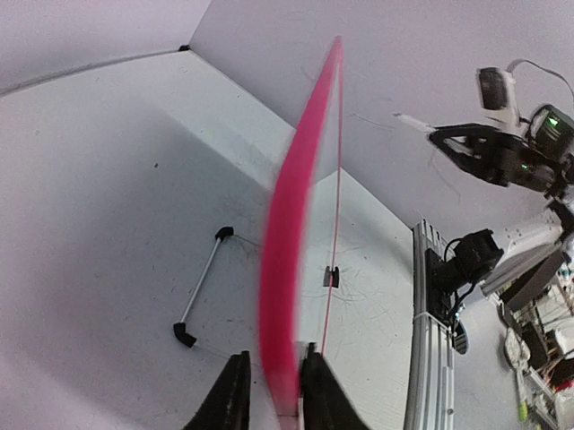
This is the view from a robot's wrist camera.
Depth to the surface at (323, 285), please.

16.1 inches

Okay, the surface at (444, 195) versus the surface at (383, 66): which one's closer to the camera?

the surface at (383, 66)

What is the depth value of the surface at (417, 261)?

24.0 inches

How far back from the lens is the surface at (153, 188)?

13.9 inches

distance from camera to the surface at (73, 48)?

15.1 inches

